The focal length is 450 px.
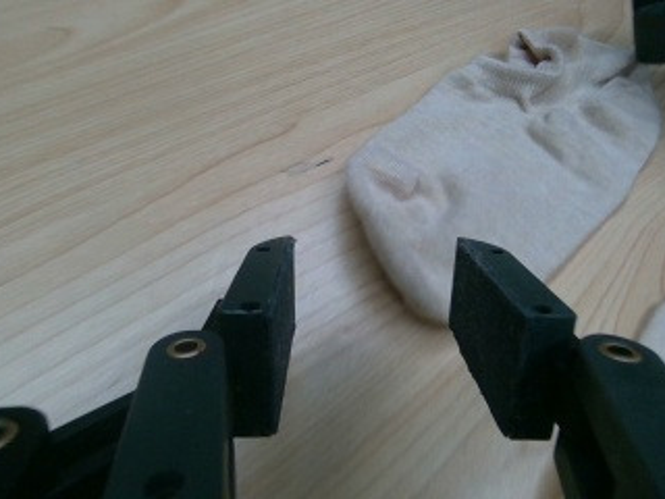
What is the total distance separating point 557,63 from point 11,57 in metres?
0.226

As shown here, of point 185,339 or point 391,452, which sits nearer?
point 185,339

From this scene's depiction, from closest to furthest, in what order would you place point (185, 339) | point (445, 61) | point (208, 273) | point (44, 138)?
point (185, 339) → point (208, 273) → point (44, 138) → point (445, 61)

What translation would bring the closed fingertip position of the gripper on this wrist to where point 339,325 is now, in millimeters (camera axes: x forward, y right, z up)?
(17, -7, -14)

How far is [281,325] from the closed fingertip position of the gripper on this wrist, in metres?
0.036

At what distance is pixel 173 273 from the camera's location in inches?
5.23

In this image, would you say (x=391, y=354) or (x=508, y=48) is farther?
(x=508, y=48)

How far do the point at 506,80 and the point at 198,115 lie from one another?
0.129 m

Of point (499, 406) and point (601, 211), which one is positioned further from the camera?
point (601, 211)

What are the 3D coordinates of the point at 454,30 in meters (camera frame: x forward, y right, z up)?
(0.219, 0.059, 0.107)

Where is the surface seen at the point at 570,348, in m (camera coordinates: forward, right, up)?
(0.070, 0.037, -0.015)

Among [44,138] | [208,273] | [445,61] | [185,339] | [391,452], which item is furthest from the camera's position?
[445,61]

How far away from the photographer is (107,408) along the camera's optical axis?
2.61 inches

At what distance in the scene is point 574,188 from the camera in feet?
0.559

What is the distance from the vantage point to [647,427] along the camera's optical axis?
0.171ft

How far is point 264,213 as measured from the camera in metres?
0.148

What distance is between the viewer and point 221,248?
0.456 feet

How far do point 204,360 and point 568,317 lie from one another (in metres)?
0.055

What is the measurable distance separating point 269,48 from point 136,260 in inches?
4.45

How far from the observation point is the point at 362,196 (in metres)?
0.149

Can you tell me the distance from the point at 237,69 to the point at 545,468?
175 mm

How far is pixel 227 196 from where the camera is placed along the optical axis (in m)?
0.150

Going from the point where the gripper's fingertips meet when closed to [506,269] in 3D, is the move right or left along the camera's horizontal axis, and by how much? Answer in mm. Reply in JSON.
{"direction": "right", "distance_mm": 23}

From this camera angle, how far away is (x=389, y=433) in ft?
0.380

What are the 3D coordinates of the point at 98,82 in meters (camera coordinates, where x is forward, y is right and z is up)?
(0.172, -0.090, 0.064)

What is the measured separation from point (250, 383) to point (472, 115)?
150mm

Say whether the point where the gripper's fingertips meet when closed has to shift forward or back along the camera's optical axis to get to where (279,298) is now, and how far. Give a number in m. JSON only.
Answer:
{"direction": "back", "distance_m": 0.031}
